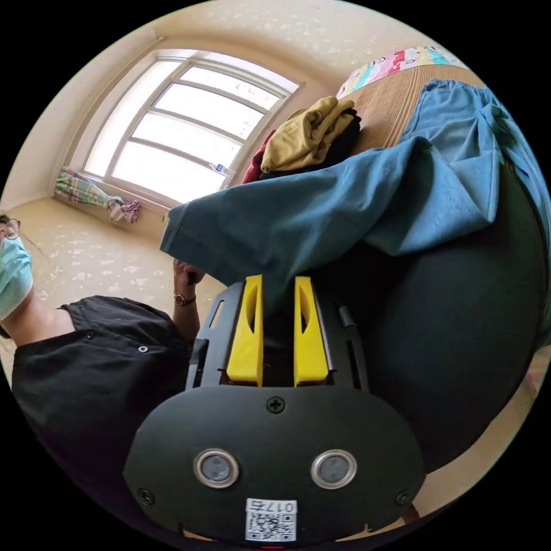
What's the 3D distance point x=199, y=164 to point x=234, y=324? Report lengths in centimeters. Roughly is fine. 170
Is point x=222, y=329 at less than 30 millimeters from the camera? no
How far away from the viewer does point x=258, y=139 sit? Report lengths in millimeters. 1103
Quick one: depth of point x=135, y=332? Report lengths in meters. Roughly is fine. 0.19
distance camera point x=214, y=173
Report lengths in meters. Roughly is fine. 1.24
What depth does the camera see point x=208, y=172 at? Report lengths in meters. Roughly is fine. 1.23
